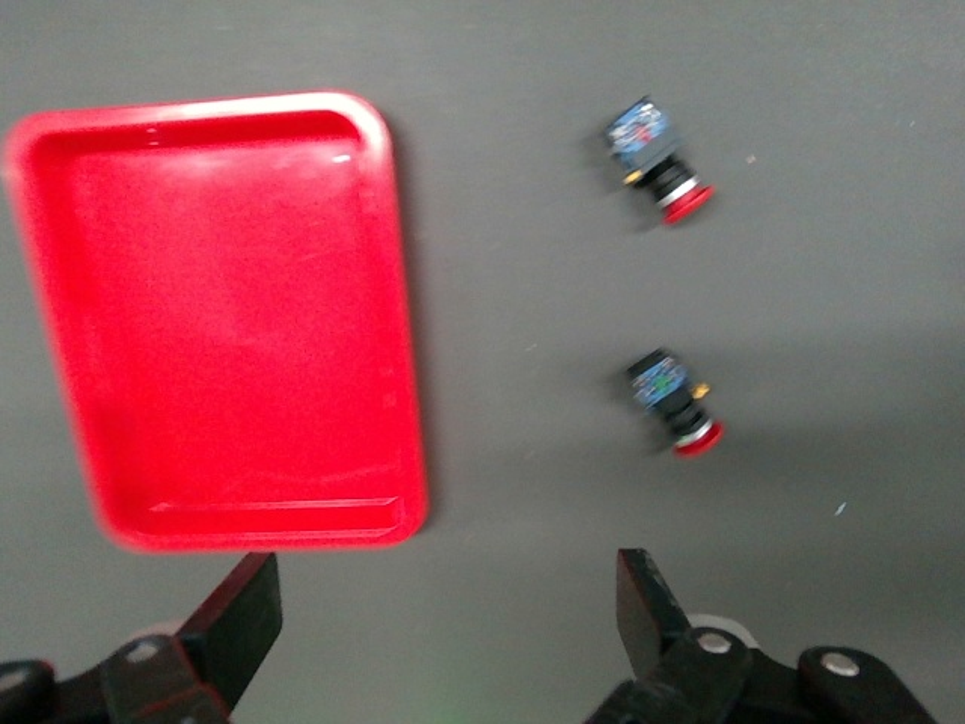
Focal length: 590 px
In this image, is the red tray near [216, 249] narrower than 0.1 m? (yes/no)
No

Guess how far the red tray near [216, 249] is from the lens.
430 mm

